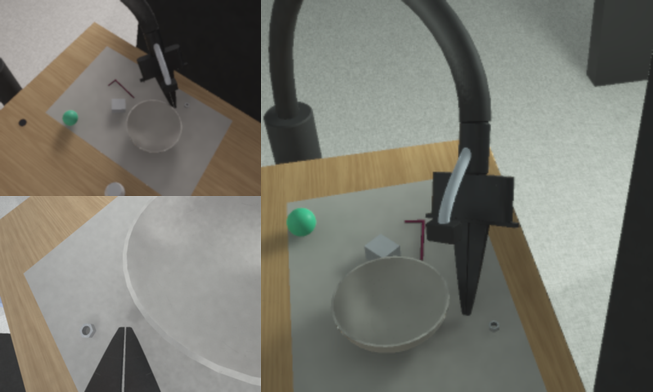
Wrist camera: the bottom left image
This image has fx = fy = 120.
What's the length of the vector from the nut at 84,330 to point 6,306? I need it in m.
Around 0.125 metres, point to point.
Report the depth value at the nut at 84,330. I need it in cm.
Somewhere near 12.4 centimetres.
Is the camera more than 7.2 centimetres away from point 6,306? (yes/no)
yes
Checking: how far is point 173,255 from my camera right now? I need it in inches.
5.0 inches from the camera.
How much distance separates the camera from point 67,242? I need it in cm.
Its depth is about 17.7 centimetres.
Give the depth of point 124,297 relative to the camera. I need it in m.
0.130 metres, roughly.
